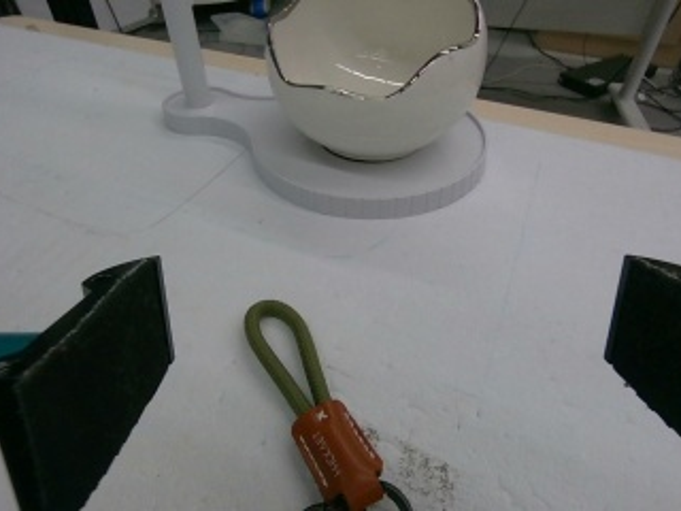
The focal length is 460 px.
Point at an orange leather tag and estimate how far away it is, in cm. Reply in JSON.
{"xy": [343, 460], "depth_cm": 16.1}
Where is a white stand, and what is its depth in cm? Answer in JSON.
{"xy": [624, 90], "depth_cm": 168.8}
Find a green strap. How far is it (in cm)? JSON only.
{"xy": [267, 309], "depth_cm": 22.5}
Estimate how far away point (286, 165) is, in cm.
30.2
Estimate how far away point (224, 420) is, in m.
0.187
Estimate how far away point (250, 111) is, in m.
0.357
